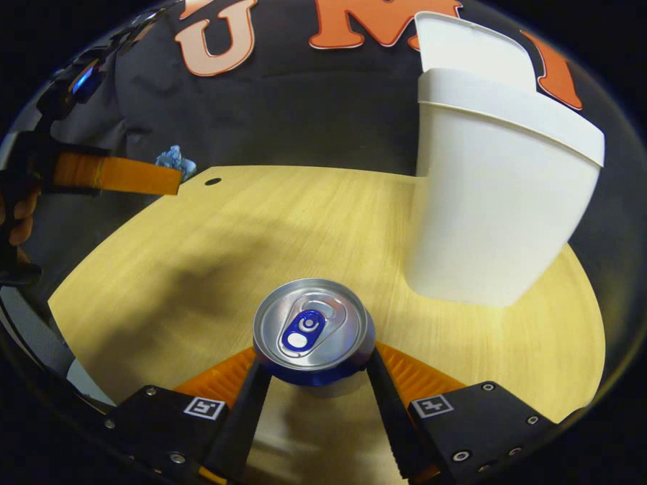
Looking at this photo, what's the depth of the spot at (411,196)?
About 49.2 cm.
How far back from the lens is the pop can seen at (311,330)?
I'd say 10.1 cm.
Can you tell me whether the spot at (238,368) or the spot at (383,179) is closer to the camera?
That would be the spot at (238,368).
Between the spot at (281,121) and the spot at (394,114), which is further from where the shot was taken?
I think the spot at (281,121).
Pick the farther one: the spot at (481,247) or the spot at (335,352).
I think the spot at (481,247).
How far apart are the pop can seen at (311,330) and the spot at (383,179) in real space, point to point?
roughly 54.7 cm
